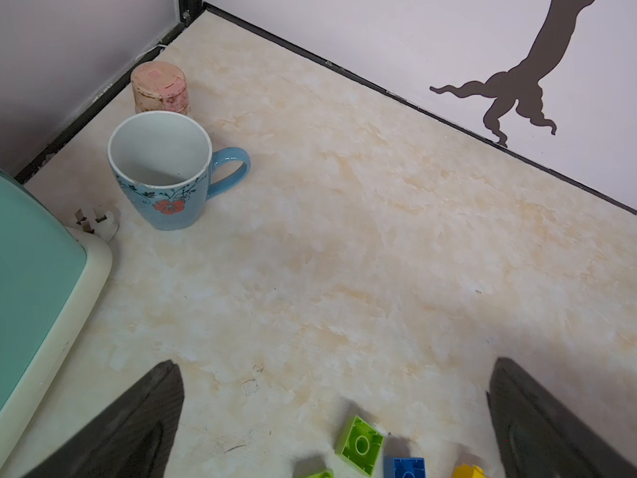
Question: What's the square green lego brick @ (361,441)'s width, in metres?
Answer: The square green lego brick @ (361,441): about 0.037 m.

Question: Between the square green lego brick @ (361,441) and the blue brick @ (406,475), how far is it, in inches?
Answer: My estimate is 1.8 in.

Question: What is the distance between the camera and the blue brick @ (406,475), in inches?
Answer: Depth: 11.3 in.

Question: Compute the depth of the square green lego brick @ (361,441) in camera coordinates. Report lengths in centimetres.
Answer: 29.2 cm from the camera.

